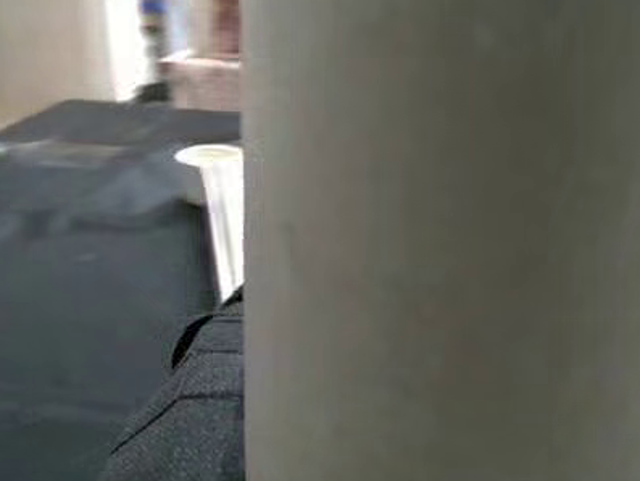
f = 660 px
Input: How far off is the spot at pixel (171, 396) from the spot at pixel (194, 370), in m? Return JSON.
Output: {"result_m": 0.004}
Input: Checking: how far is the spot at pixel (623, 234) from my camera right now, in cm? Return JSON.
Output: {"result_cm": 5.0}
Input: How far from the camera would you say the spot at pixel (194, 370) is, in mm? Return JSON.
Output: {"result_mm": 74}
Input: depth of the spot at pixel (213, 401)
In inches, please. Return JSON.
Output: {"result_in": 2.7}
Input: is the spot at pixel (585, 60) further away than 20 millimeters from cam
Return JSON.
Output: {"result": true}
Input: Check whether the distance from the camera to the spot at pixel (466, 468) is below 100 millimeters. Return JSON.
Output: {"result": true}
